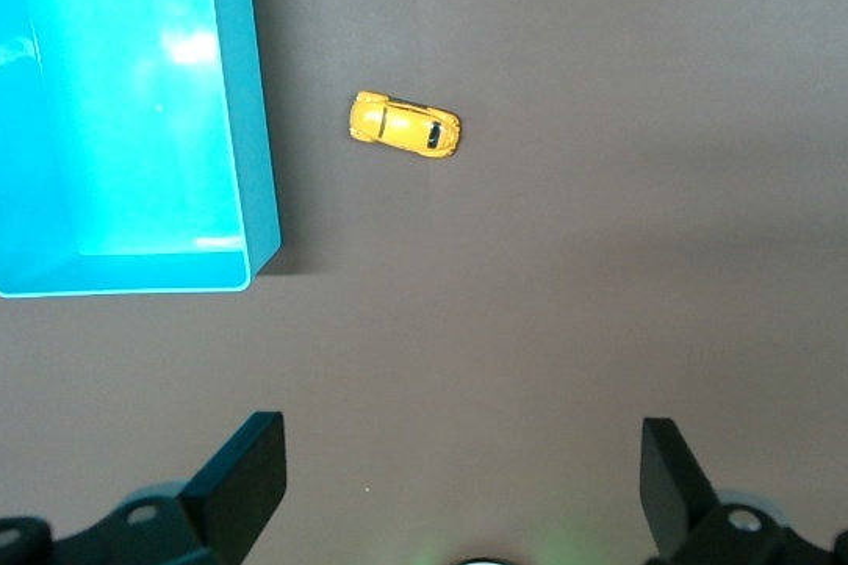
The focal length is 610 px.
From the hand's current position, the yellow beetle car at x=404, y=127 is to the left.
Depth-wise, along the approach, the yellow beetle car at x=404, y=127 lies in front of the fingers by forty-two centimetres.
